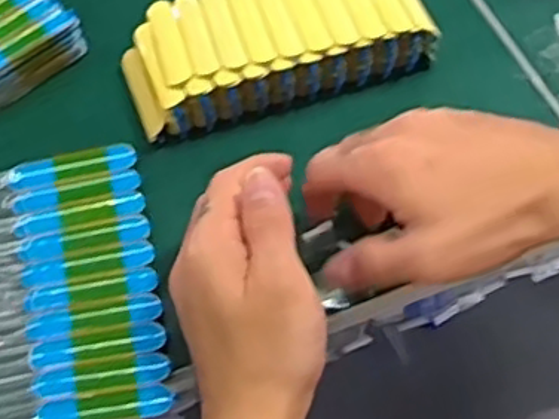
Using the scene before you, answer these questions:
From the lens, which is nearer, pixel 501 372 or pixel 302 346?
pixel 302 346

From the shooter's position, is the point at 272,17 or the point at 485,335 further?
the point at 485,335

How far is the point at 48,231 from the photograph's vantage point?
17.08 inches

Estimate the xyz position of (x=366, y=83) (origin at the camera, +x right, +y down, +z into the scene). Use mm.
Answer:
(50, -73, 492)

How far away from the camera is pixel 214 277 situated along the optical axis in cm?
34.7

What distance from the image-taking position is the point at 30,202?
44.4 cm

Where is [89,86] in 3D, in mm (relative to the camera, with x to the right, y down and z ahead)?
(-115, -74, 507)

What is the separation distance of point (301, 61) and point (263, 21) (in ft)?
0.112

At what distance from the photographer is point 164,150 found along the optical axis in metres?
0.465

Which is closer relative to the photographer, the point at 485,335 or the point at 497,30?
the point at 497,30

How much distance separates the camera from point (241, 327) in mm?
339

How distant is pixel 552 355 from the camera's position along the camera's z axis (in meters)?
1.216

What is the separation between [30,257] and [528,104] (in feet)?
0.957

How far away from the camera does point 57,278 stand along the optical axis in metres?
0.419

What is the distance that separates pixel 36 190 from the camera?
17.57 inches

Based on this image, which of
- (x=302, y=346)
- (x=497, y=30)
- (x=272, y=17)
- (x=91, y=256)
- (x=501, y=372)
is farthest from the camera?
(x=501, y=372)

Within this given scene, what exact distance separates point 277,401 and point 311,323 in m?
0.036

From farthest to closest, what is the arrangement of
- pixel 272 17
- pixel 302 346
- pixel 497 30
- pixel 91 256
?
pixel 497 30, pixel 272 17, pixel 91 256, pixel 302 346

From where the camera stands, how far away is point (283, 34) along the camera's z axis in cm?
46.3

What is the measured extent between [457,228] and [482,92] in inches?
6.76

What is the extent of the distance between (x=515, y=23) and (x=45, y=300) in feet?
1.060

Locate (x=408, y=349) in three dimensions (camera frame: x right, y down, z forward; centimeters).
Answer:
(18.7, 20.5, 121.2)

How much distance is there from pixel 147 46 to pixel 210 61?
0.134 feet
